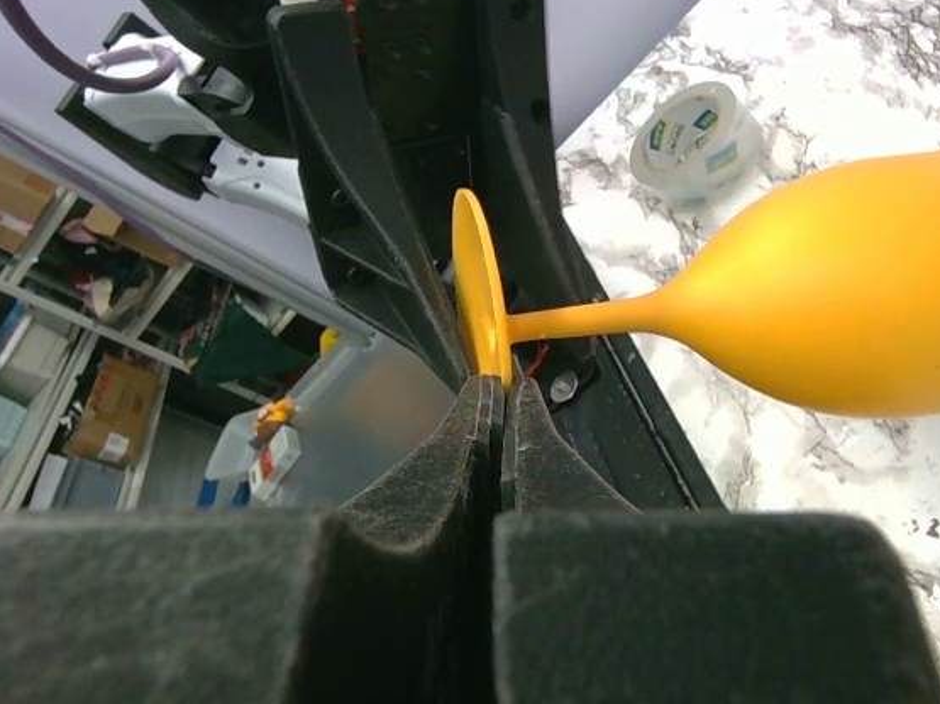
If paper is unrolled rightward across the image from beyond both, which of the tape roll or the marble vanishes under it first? the tape roll
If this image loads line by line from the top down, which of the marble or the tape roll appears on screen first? the marble
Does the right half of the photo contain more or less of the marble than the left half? more
